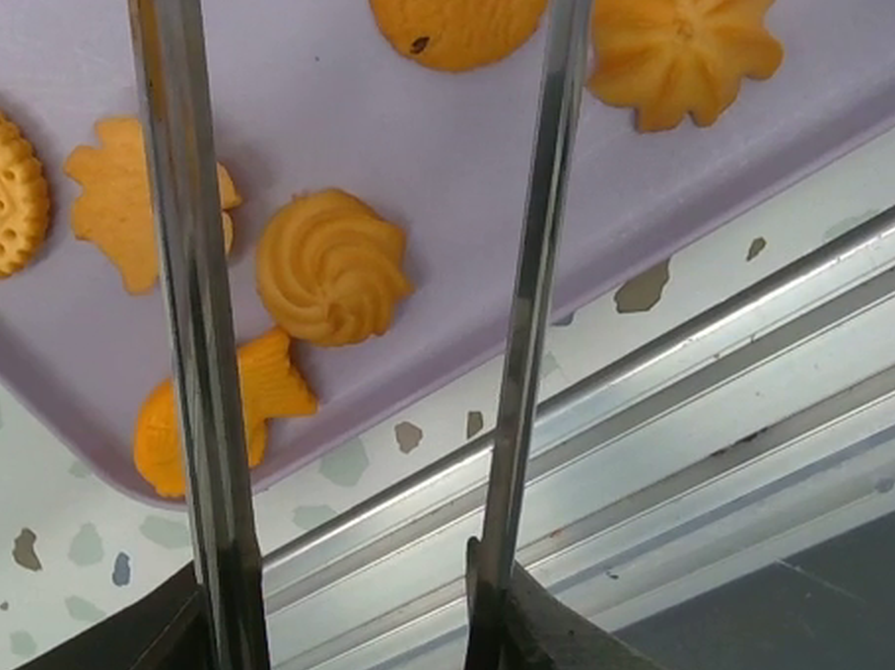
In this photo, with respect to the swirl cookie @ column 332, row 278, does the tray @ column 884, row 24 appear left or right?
Right.
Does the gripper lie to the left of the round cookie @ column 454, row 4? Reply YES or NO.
YES.
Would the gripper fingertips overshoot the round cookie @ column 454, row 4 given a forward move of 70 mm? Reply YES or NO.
NO.
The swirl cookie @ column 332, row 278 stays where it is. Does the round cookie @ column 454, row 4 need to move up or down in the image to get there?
Down.
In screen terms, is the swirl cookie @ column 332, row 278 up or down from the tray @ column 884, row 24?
Down.
